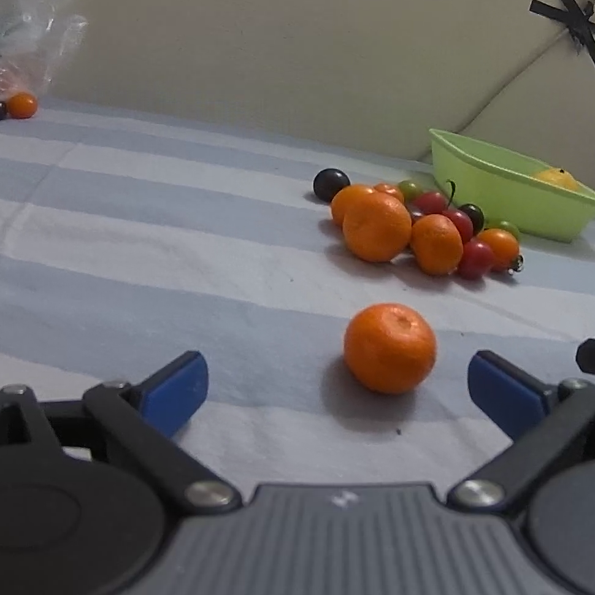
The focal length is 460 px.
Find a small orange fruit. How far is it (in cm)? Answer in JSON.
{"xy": [389, 343], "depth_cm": 16.8}
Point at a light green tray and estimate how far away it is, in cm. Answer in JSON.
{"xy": [491, 176], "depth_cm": 36.6}
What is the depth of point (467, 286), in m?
0.277
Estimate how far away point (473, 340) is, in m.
0.227
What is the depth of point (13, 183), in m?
0.241
